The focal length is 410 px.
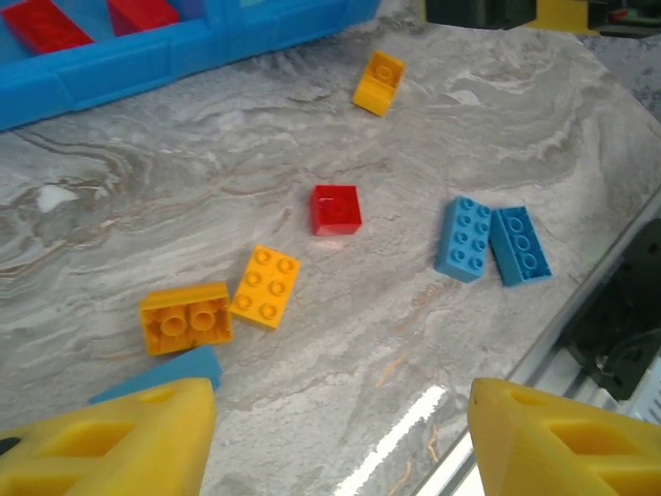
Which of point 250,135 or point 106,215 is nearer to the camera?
point 106,215

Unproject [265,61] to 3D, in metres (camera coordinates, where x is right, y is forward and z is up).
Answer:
(-0.060, 0.347, 0.161)

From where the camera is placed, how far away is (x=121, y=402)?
0.076 metres

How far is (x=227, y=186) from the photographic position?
29.5 cm

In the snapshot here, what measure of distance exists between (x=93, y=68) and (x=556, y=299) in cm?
38.3

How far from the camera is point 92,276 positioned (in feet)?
0.814

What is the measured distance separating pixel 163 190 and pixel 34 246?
3.28 inches

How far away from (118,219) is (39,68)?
0.310 ft

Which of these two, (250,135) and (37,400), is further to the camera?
(250,135)

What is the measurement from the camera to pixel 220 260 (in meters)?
0.274

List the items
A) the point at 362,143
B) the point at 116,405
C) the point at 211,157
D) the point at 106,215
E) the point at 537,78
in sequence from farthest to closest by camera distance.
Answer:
the point at 537,78 > the point at 362,143 > the point at 211,157 > the point at 106,215 > the point at 116,405

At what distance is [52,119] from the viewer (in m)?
0.276

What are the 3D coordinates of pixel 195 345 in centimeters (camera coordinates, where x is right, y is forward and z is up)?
(-8.2, 23.7, -5.7)

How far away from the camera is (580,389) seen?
1.049 feet

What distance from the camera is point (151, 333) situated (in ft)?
0.744

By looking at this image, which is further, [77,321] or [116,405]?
[77,321]

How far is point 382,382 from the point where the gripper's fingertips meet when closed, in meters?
0.194

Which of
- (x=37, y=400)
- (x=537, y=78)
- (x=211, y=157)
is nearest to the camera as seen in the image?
(x=37, y=400)

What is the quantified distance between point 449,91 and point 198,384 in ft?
1.279

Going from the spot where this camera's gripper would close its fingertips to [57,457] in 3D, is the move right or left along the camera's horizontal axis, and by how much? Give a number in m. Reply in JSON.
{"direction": "left", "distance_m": 0.042}

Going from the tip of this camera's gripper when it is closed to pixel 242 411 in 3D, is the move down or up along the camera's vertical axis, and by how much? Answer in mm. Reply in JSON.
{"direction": "down", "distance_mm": 64}

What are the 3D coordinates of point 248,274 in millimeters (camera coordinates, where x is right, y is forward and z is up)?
(-54, 254, -16)

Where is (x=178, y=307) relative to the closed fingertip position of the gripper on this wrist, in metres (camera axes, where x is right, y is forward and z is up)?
(-0.091, 0.137, 0.002)

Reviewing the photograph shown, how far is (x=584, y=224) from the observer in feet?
1.266

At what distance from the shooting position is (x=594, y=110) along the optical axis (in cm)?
45.6

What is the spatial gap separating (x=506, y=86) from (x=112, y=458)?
0.472 m

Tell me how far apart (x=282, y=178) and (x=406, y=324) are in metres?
0.144
